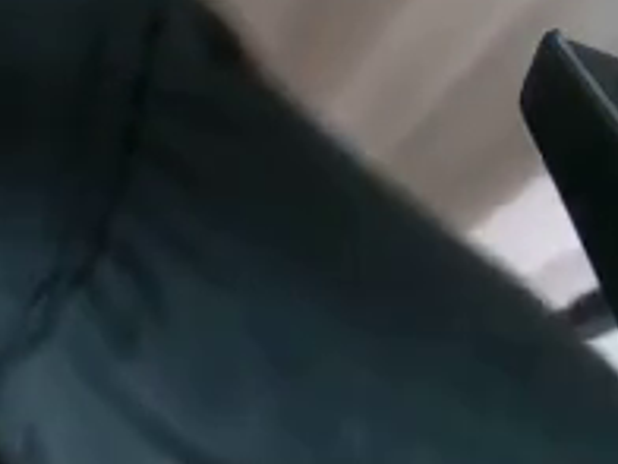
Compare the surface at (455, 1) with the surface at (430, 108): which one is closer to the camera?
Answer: The surface at (455, 1) is nearer.
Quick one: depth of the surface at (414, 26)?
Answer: Roughly 90.6 centimeters.
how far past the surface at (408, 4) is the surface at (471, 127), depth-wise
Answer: Roughly 14.3 centimeters farther from the camera.
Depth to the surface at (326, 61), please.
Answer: Estimated at 98.5 centimeters.
